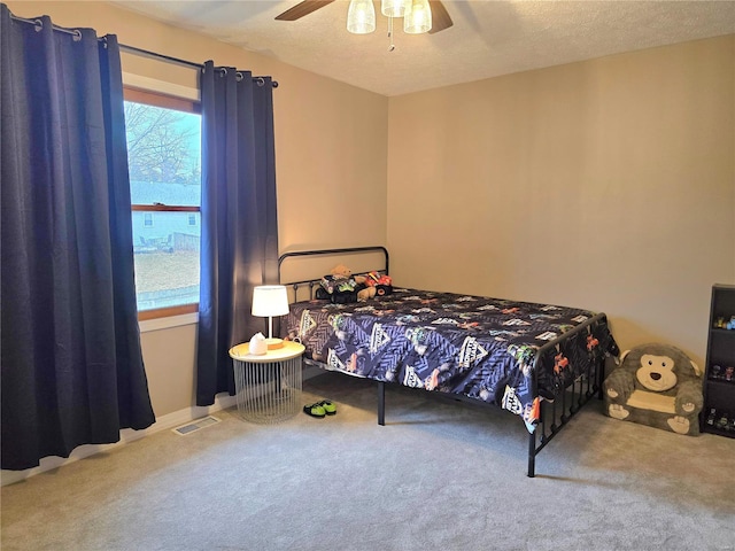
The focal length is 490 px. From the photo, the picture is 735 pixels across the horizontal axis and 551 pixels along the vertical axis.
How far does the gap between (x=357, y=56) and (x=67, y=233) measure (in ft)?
7.58

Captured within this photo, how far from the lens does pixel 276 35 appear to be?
3.23 m

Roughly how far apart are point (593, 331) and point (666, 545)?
1554 mm

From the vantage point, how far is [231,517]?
2.22 metres

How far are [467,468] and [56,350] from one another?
7.42ft

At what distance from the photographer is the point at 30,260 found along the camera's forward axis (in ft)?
7.99

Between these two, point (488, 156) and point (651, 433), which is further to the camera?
point (488, 156)

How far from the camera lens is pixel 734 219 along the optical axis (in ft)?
10.6

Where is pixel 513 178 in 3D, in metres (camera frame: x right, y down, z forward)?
(1.24, -0.82, 4.13)

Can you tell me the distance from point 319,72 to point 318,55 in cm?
45

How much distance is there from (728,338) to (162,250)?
149 inches

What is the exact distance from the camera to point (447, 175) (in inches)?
178

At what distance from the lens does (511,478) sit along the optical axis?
259 cm

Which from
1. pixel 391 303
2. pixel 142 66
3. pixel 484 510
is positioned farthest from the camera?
pixel 391 303

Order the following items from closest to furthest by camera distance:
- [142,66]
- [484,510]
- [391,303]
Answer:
[484,510], [142,66], [391,303]

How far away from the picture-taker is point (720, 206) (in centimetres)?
327

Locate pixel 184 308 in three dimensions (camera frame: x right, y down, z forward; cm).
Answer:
(-123, 22, 328)

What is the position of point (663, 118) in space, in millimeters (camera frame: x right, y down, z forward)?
(2079, -1102, 3434)

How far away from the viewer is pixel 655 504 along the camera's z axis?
2.33 m

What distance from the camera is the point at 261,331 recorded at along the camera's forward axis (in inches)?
142

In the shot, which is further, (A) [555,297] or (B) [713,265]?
(A) [555,297]

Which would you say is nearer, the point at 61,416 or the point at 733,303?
the point at 61,416

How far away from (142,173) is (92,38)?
0.77m
